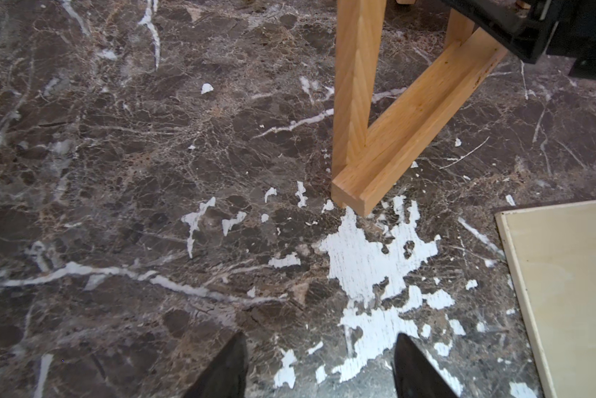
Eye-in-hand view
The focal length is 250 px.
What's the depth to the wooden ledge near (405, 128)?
0.167 m.

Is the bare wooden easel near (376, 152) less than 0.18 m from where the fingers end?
Yes.

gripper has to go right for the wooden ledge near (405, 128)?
Yes.

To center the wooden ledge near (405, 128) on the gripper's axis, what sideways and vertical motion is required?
Right 0.058 m; up 0.055 m.

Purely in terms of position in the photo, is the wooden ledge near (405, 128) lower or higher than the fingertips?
Higher.

